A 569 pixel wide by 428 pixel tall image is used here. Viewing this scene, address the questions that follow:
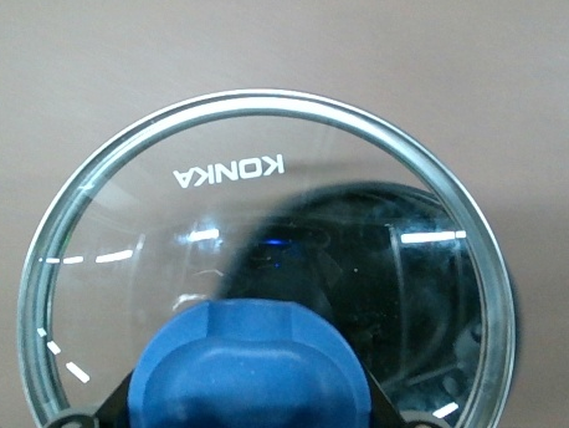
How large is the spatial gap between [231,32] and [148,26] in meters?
0.056

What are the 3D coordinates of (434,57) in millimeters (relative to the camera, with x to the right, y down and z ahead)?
(104, -109, 331)

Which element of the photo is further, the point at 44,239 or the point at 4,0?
the point at 4,0

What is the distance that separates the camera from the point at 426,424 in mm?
115

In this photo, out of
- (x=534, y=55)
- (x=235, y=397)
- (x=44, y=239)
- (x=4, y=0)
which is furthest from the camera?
(x=534, y=55)

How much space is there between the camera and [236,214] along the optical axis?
7.41 inches

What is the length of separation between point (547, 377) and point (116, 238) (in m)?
0.332

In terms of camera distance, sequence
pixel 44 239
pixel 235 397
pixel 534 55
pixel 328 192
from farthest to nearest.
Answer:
1. pixel 534 55
2. pixel 328 192
3. pixel 44 239
4. pixel 235 397

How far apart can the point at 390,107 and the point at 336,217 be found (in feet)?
0.560

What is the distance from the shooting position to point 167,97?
0.324 metres

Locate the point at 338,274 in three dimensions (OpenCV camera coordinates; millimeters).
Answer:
(22, 24, 194)

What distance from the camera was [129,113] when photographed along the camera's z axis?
0.324 m

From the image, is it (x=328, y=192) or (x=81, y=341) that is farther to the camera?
(x=81, y=341)

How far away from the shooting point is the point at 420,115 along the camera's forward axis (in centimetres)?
33.4

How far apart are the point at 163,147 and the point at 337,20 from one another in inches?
7.78

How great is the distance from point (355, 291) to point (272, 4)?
0.718 feet

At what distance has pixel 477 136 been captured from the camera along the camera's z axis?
338mm

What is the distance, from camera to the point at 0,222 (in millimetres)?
328

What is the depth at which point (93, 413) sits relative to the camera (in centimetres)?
12.2

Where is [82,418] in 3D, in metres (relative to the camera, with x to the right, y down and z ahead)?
(-0.048, 0.049, 0.116)

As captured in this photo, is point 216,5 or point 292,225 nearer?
point 292,225

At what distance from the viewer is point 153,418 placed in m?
0.123
